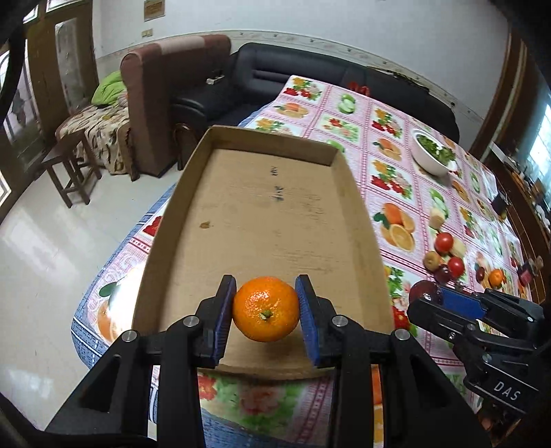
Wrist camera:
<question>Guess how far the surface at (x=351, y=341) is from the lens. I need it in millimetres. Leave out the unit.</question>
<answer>65</answer>
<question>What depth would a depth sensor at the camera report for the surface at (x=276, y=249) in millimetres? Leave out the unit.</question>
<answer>216</answer>
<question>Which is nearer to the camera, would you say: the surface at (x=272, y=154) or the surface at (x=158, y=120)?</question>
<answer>surface at (x=272, y=154)</answer>
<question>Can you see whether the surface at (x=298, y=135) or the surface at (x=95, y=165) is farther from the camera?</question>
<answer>surface at (x=95, y=165)</answer>
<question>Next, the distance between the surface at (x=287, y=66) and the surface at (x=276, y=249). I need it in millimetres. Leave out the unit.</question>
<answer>1517</answer>
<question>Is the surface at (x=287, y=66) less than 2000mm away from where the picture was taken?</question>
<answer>Yes</answer>
